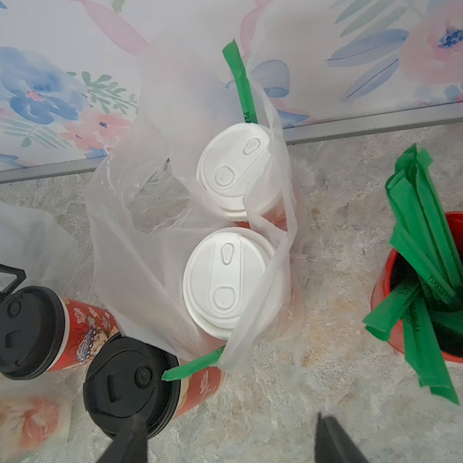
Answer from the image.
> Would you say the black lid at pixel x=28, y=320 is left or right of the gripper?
Left.
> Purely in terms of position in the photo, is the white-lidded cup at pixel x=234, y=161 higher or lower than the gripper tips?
Higher.
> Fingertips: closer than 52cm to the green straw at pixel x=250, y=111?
Yes.
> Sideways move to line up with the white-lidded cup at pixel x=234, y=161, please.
0.6cm to the left.
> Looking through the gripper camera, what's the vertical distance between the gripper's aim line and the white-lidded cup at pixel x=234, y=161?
2.4cm up.
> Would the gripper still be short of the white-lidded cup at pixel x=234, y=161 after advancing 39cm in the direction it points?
No.
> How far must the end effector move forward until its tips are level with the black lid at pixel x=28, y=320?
About 19.4cm.
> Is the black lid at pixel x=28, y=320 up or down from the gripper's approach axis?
Down.
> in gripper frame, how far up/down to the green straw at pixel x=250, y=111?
6.2cm up.
